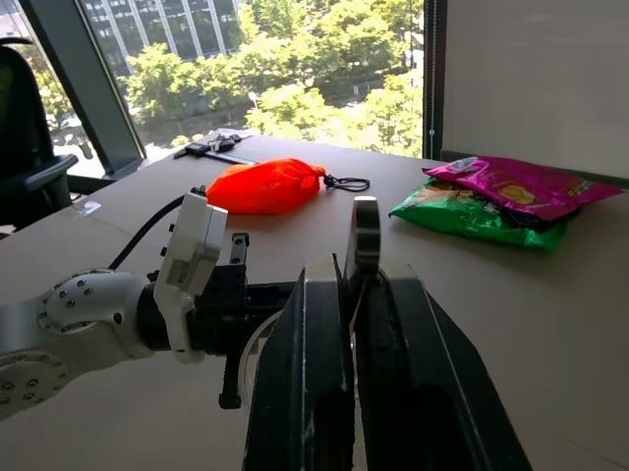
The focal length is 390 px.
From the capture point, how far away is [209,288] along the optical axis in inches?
9.82

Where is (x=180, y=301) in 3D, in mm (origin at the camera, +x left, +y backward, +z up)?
(79, -233, -38)

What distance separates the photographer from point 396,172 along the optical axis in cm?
63.0

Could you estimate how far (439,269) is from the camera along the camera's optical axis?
17.97 inches

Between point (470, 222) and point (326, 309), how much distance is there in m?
0.446

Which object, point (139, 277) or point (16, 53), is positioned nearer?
point (139, 277)

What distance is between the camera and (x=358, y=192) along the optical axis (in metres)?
0.598

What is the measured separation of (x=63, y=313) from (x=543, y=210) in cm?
48.4

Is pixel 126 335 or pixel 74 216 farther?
pixel 74 216

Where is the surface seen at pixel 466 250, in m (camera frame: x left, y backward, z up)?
(-0.193, -0.472, -0.013)

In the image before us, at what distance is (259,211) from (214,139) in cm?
34.8

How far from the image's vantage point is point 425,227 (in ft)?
1.674

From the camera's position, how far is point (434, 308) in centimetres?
7.1

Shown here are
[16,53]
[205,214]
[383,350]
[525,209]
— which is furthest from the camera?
[16,53]

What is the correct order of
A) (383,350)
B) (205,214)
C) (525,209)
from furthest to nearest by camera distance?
(525,209) > (205,214) > (383,350)

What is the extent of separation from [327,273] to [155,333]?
20.1cm

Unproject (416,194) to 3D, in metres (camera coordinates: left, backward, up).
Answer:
(-0.146, -0.527, 0.062)

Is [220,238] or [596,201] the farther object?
[596,201]

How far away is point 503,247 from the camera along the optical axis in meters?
0.467

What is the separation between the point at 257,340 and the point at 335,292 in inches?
7.08

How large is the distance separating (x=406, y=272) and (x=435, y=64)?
0.739m

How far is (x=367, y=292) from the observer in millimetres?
76

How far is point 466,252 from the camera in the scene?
0.469 metres
